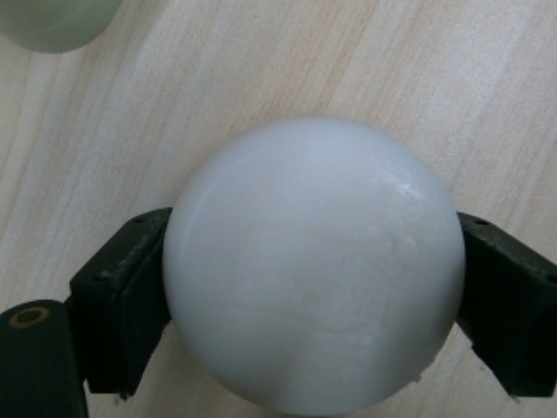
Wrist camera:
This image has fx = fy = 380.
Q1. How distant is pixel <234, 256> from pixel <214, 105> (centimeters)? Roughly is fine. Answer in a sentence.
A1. Between pixel <214, 105> and pixel <234, 256>, the distance is 5cm.

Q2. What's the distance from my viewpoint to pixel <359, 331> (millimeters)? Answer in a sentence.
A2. The depth of pixel <359, 331> is 72mm.

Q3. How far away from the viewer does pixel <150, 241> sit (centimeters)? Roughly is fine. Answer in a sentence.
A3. Pixel <150, 241> appears at a camera distance of 8cm.

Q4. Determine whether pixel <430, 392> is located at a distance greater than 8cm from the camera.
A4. Yes

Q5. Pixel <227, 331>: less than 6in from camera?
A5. Yes

